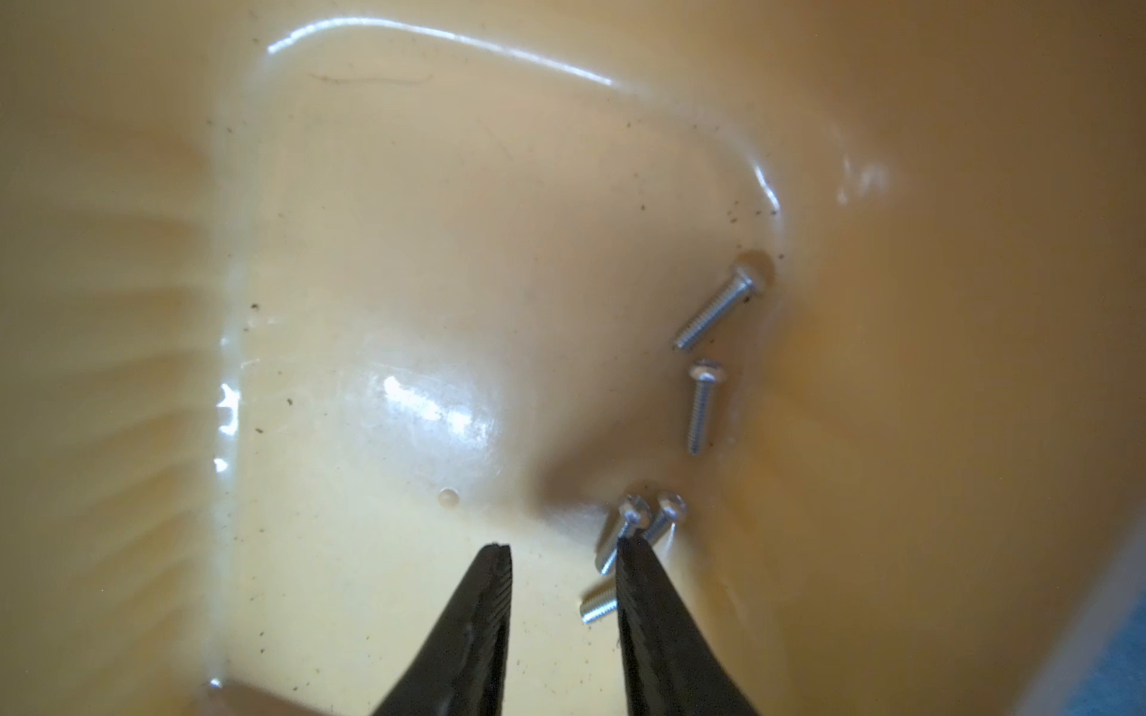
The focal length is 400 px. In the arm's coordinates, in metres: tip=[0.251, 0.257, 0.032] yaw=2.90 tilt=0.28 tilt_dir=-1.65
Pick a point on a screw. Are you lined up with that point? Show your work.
Screw: pixel (746, 284)
Where the gripper would land: (570, 516)
Offset right in the picture ~ 0.043 m
Offset up in the picture ~ 0.063 m
Picture right, in the arm's axes = (cos(yaw), sin(yaw)) = (cos(2.90), sin(2.90)) = (-0.971, 0.239)
Picture up, in the arm's axes = (-sin(yaw), cos(yaw)) = (-0.239, -0.971)
Move = offset right * picture right + offset up * picture up = 0.043 * (-0.971, 0.239) + 0.063 * (-0.239, -0.971) = (-0.057, -0.051) m
New position = tip + move = (0.251, 0.257) + (-0.057, -0.051) = (0.194, 0.206) m
Distance to move = sqrt((-0.057)**2 + (-0.051)**2) = 0.076 m
Lined up (within 0.02 m)? 0.076 >= 0.02, so no
